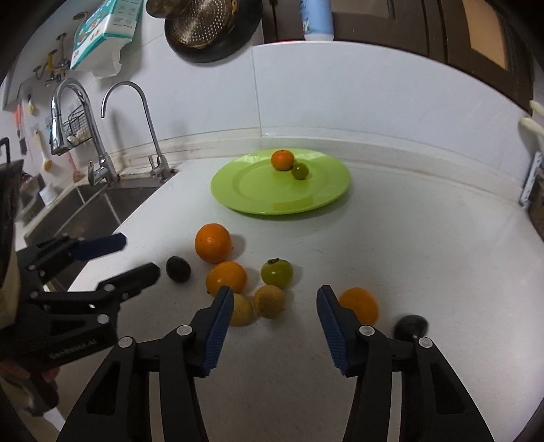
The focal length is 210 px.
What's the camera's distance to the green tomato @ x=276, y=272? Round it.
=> 17 centimeters
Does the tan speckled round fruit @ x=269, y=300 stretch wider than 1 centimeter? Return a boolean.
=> true
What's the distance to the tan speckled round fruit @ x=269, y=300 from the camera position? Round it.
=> 16 centimeters
